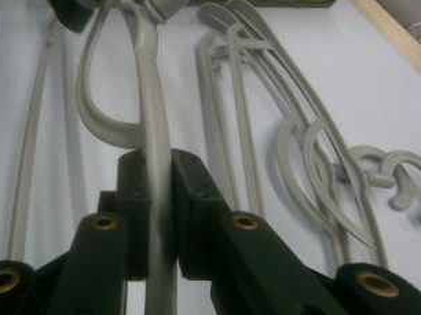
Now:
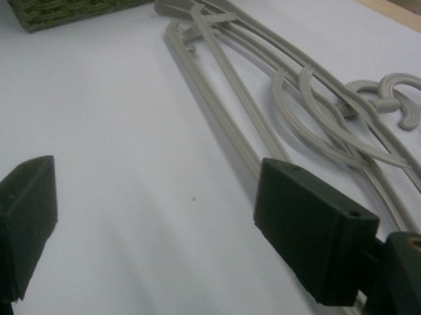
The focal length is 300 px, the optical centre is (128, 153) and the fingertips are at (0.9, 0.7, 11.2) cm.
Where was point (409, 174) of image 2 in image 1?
[372, 254]
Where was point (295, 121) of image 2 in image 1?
[286, 170]
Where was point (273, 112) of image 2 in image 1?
[271, 153]
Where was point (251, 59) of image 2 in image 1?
[272, 94]
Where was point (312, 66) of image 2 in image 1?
[326, 120]
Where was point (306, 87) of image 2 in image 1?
[310, 139]
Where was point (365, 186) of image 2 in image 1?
[329, 251]
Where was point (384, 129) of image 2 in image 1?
[366, 204]
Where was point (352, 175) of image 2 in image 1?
[322, 237]
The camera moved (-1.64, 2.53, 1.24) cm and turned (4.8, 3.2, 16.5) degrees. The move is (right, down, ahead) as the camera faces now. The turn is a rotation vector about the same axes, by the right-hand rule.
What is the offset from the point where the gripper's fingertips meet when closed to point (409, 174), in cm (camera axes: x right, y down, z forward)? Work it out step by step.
Match in image 1: (372, 254)
Lens distortion: small
Corrected for the turn = (372, 254) rotated by (-4.8, -3.2, -16.5) degrees = (372, 207)
Parallax in x = 372 - 409 = -37 px
Pixels from centre = 372 - 128 = 244 px
Depth = (focal length * move right - pixels from centre * move ahead) / parallax = (300 * (-1.64) - 244 * 1.24) / (-37) = (-492 - 302.56) / (-37) = -794.56 / (-37) = 21.5 cm
Right of the camera ~ 20.3 cm
Down from the camera ~ 1.5 cm
Offset = (right, down, depth) - fingertips = (20.3, 1.5, 21.5) - (0.9, 0.7, 11.2) = (19.4, 0.8, 10.3) cm
Between the fingers? no
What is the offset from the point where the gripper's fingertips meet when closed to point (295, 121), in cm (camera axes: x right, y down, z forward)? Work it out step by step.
Match in image 1: (286, 170)
Lens distortion: small
Corrected for the turn = (286, 170) rotated by (-4.8, -3.2, -16.5) degrees = (268, 152)
Parallax in y = 152 - 121 = 31 px
Pixels from centre = 152 - 153 = -1 px
Depth = (focal length * move down - pixels from centre * move ahead) / parallax = (300 * 2.53 - (-1) * 1.24) / 31 = (759 - (-1.24)) / 31 = 760.24 / 31 = 24.5 cm
Right of the camera = (x - centre x) * depth / focal length = (295 - 128) * 24.5 / 300 = 13.6 cm
Down from the camera = (y - centre y) * depth / focal length = (121 - 153) * 24.5 / 300 = -2.6 cm
Offset = (right, down, depth) - fingertips = (13.6, -2.6, 24.5) - (0.9, 0.7, 11.2) = (12.7, -3.3, 13.3) cm
Between the fingers? no
